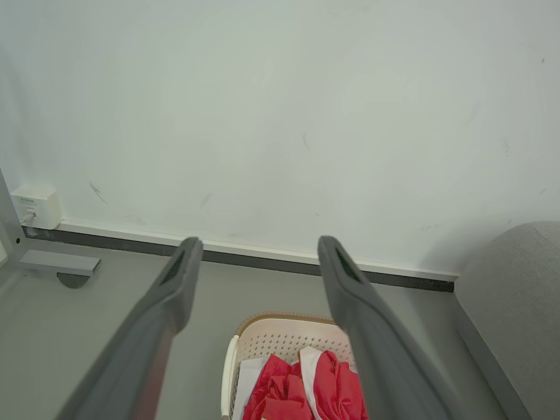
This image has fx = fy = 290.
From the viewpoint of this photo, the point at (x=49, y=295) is twenty-two inches away.
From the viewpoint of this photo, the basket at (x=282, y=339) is twenty inches away.
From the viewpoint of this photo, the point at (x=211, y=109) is twenty-two inches away.
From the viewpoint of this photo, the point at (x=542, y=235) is twenty-two inches away.
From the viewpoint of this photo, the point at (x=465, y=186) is twenty-seven inches away.
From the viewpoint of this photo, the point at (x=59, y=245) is twenty-seven inches away.
